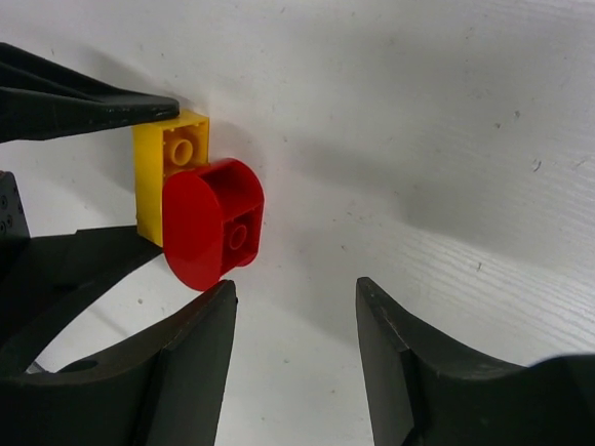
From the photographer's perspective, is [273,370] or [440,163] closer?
[440,163]

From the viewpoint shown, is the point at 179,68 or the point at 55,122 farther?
the point at 179,68

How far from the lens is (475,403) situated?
0.148 feet

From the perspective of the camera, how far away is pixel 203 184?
0.585ft

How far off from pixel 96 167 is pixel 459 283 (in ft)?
0.774

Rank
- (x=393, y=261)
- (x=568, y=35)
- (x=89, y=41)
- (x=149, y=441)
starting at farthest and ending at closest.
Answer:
(x=89, y=41) → (x=393, y=261) → (x=568, y=35) → (x=149, y=441)

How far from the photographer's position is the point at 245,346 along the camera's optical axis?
256mm

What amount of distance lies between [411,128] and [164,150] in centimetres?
10.9

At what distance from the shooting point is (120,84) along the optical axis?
234 millimetres

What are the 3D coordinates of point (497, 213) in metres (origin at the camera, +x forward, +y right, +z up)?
(0.150, 0.075, 0.003)

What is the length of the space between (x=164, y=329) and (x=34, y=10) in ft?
0.825

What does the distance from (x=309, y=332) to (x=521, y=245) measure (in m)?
0.120

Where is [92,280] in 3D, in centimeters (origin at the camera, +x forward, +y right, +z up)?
(18.8, -9.5, -2.7)

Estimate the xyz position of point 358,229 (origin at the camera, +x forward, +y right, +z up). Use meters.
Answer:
(0.184, 0.028, -0.003)

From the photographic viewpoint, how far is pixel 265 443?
285 millimetres

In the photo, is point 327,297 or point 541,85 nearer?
point 541,85

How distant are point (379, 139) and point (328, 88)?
0.030 m

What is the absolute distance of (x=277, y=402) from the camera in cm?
26.0

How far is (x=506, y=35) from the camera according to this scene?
0.426 feet

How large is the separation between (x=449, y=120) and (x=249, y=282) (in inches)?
5.52

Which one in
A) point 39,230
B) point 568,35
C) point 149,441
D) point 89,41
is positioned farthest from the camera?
point 39,230

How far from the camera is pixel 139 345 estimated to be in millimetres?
87

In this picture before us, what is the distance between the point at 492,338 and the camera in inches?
6.60
